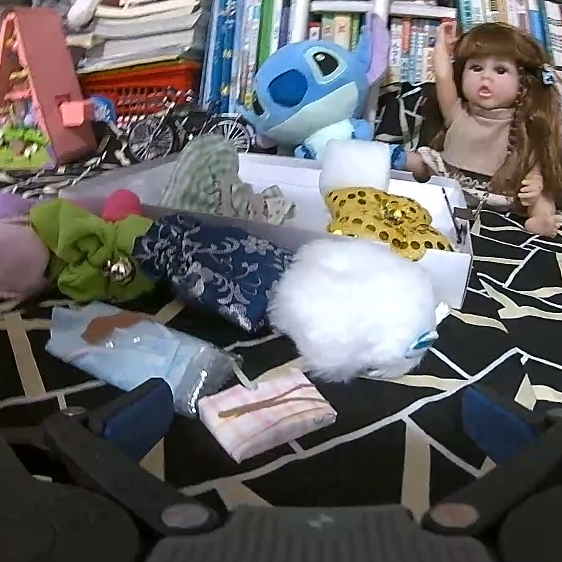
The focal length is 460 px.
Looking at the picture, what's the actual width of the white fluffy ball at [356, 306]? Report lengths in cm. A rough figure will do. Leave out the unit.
7
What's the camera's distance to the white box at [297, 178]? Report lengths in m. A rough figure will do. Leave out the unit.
0.49
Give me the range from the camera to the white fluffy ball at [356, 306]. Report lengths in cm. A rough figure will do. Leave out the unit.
19
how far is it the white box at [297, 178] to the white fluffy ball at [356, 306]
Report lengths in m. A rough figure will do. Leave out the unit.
0.32
